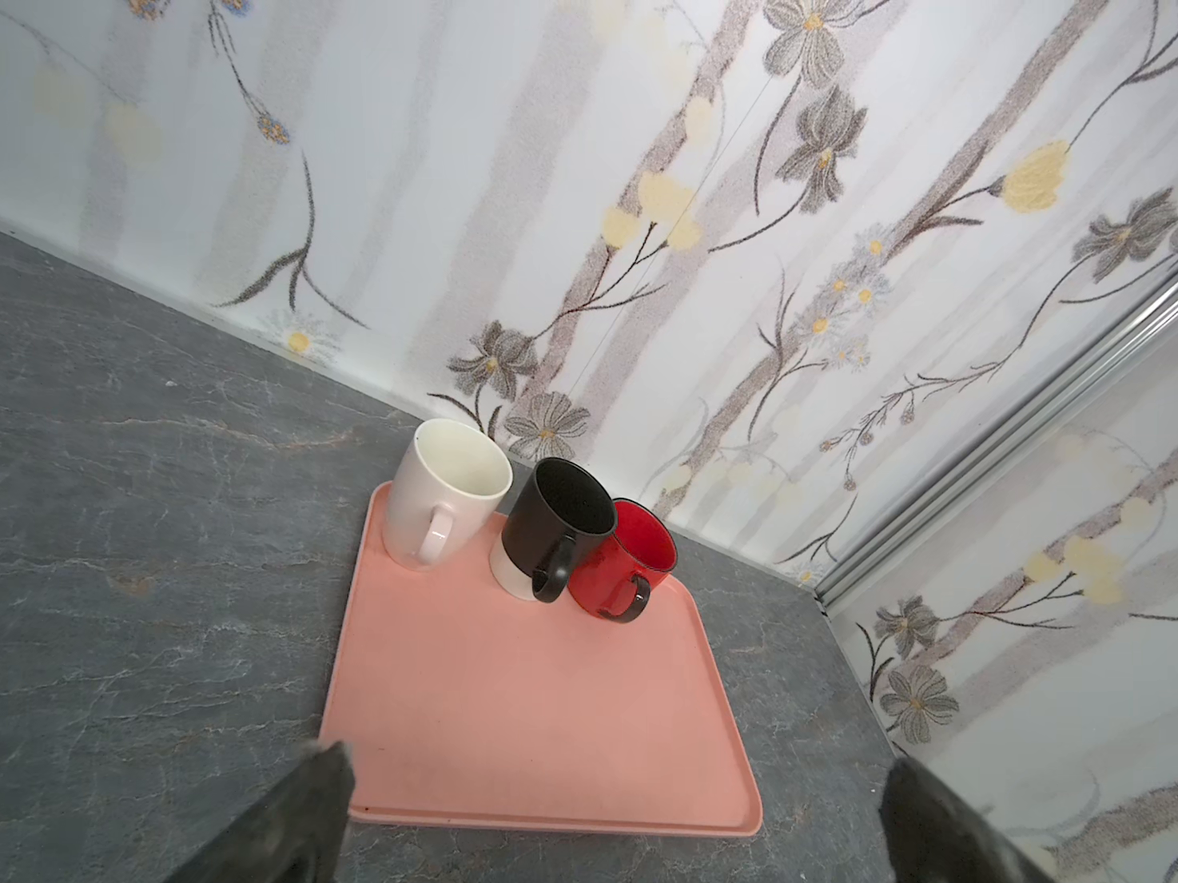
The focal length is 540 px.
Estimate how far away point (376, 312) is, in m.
0.567
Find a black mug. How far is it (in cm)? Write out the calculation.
Position in the image: (540, 554)
Opposite edges: (511, 512), (588, 553)
Size in pixels = √((588 − 511)² + (553 − 512)²) = 87 px
Real size ≈ 7.5 cm
Distance = focal length × real size ÷ size in pixels = 540 × 7.5 ÷ 87 = 46.6 cm
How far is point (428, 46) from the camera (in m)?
0.450
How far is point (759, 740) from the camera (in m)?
0.566
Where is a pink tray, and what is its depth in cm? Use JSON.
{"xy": [513, 713], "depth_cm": 41.0}
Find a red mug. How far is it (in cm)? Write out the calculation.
Position in the image: (630, 564)
Opposite edges: (597, 615), (654, 516)
Size in pixels = √((654 − 597)² + (615 − 516)²) = 114 px
Real size ≈ 11.3 cm
Distance = focal length × real size ÷ size in pixels = 540 × 11.3 ÷ 114 = 53.5 cm
